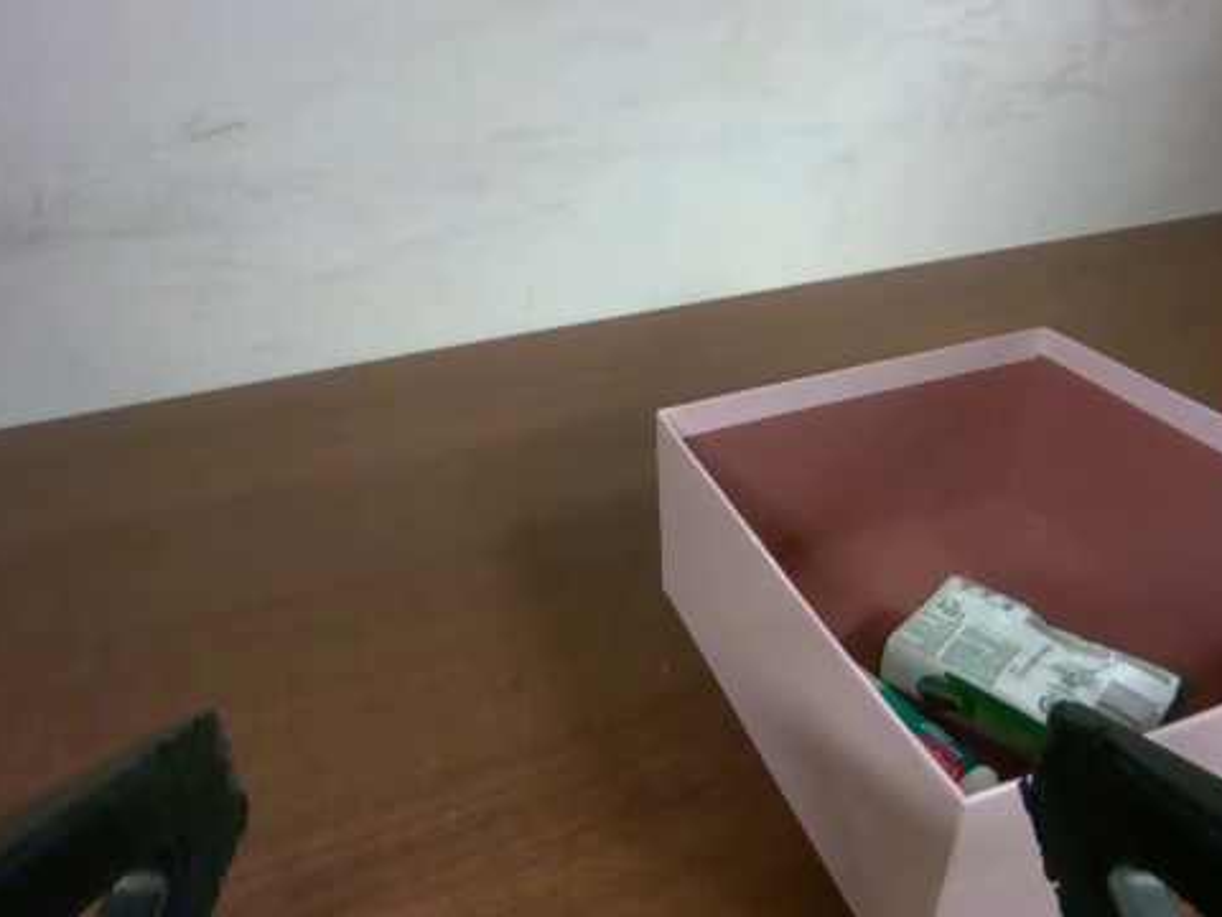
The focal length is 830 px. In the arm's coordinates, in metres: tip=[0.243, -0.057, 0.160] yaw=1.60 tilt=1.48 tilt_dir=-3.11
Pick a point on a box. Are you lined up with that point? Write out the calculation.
Box: pixel (991, 459)
Going straight down, the gripper lands: below the picture
Gap right in the picture ≈ 0.163 m
Gap up in the picture ≈ 0.280 m
Picture right, in the arm's axes = (cos(yaw), sin(yaw)) = (cos(1.60), sin(1.60)) = (-0.029, 1.000)
Picture up, in the arm's axes = (-sin(yaw), cos(yaw)) = (-1.000, -0.029)
Move = gap right × picture right + gap up × picture up = 0.163 × (-0.029, 1.000) + 0.280 × (-1.000, -0.029) = (-0.285, 0.155) m
New position = tip + move = (0.243, -0.057) + (-0.285, 0.155) = (-0.042, 0.098) m
Distance to move = √((-0.285)² + 0.155²) = 0.324 m
Lined up (within 0.02 m)? 0.324 ≥ 0.02, so no
